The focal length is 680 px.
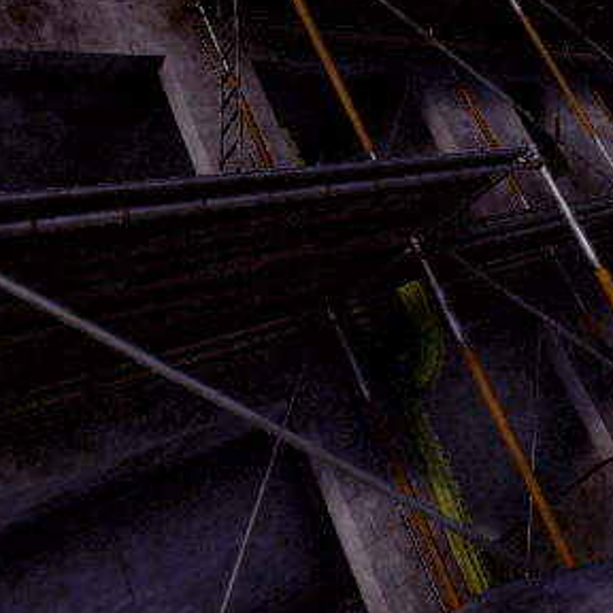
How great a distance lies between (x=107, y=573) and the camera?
13.3 meters

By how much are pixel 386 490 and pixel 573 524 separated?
227 inches

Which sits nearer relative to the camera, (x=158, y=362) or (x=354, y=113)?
(x=158, y=362)

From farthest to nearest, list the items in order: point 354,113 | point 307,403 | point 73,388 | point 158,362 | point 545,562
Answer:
point 545,562 > point 307,403 > point 354,113 > point 73,388 > point 158,362

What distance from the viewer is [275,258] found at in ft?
15.6

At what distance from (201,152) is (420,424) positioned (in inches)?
147

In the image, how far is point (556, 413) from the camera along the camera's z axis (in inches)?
384

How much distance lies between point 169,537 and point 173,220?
11400 millimetres

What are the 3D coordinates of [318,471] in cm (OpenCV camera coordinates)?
(18, 149, 687)

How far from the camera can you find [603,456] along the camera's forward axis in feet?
28.9

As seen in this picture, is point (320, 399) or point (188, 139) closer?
point (320, 399)

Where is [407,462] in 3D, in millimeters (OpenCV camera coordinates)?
(1072, 1505, 7099)

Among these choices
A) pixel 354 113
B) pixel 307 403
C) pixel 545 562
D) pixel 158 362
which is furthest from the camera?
pixel 545 562

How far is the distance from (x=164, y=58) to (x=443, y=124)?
4.15 metres

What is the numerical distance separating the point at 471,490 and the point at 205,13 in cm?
838

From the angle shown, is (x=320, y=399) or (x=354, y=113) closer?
(x=354, y=113)

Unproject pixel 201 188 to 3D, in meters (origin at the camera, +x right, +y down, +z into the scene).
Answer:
(-0.46, -0.57, 3.22)

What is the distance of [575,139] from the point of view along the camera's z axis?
451 inches

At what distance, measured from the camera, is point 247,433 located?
13.6m

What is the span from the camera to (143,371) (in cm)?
625

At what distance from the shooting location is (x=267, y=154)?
24.6 ft

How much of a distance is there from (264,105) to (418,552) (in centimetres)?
515

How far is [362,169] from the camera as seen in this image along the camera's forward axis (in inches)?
148
